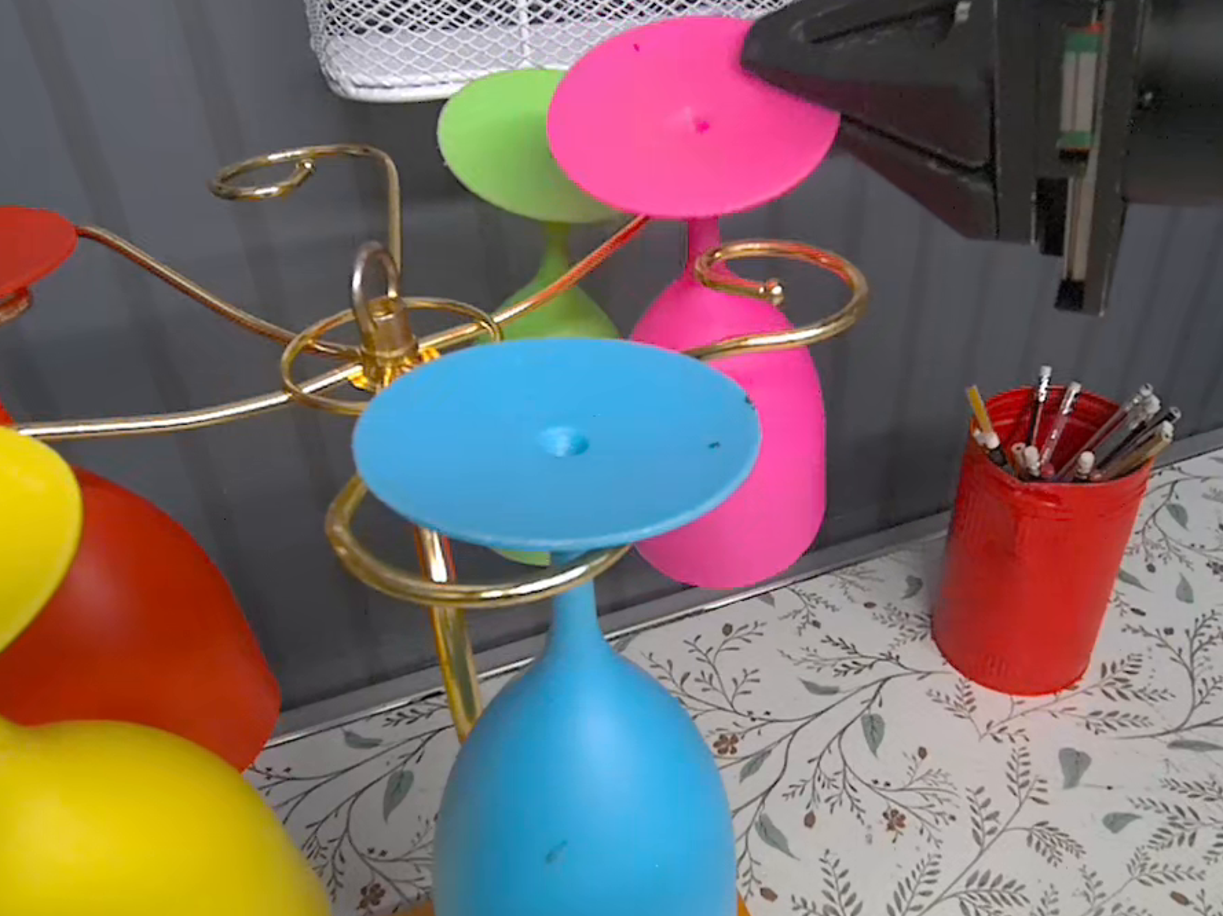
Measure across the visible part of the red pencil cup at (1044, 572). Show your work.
Actual size: about 9.8 cm
Edge pixels: (945, 554), (1112, 585)
Apparent size = sqrt((1112 - 945)^2 + (585 - 554)^2) = 170 px
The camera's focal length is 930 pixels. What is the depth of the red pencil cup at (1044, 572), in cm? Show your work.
Depth = focal length * actual size / apparent size = 930 * 9.8 / 170 = 53.6 cm
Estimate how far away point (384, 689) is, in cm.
58.8
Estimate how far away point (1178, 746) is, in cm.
56.4
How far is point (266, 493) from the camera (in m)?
0.521
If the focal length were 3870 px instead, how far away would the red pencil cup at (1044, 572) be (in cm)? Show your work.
Depth = focal length * actual size / apparent size = 3870 * 9.8 / 170 = 223.1 cm
